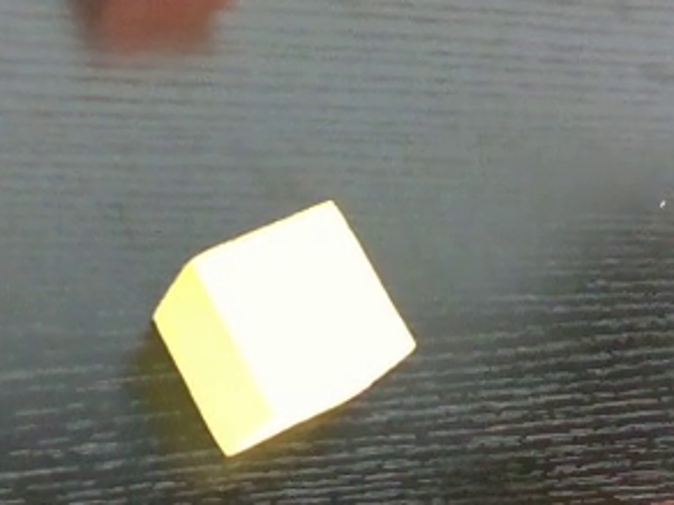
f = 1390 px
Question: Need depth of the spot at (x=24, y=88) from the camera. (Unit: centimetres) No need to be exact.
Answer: 33 centimeters

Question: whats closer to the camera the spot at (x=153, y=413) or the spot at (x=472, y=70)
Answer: the spot at (x=153, y=413)

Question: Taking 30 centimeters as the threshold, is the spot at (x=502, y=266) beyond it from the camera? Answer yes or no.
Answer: yes

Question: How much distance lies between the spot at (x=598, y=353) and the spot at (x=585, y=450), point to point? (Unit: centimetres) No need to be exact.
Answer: 3 centimeters

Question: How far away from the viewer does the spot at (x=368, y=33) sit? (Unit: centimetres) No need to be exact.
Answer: 37 centimeters

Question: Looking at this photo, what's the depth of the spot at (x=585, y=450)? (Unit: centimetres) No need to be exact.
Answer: 34 centimeters

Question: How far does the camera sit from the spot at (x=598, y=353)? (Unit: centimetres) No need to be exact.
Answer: 35 centimeters

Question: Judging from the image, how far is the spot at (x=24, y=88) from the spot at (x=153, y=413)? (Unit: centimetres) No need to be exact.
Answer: 8 centimeters

